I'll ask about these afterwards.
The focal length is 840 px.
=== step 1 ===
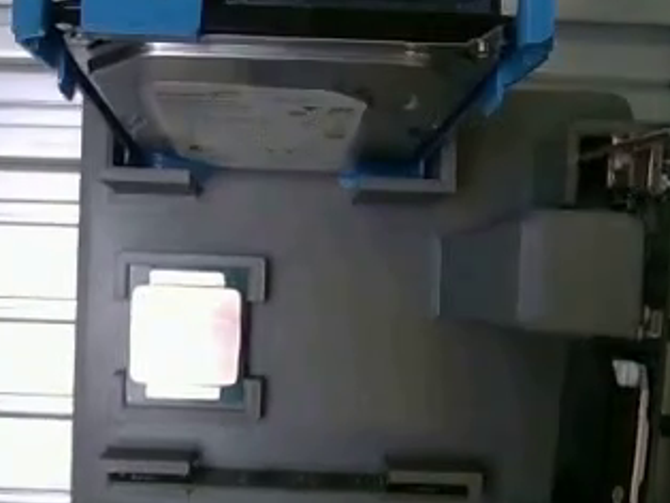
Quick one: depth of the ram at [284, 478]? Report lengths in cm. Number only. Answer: 32.8
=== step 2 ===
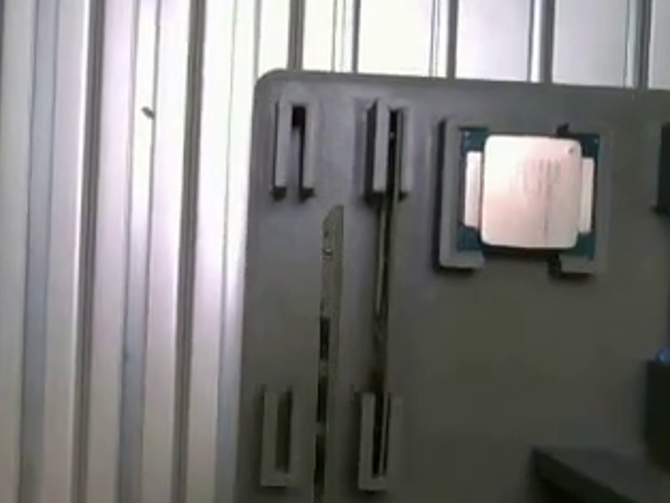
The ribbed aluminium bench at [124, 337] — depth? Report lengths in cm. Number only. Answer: 32.9
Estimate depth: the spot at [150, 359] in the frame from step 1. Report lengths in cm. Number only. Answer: 31.3
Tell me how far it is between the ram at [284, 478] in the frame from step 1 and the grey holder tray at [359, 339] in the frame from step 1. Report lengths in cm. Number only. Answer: 6.3
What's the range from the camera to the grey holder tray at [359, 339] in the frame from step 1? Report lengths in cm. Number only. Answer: 33.3
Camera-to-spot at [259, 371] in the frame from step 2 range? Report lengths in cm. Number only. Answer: 32.8
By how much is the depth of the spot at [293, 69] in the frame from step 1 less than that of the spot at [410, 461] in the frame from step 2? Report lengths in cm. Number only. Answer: 13.0
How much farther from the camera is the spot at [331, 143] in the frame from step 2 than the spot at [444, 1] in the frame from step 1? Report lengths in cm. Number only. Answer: 14.5
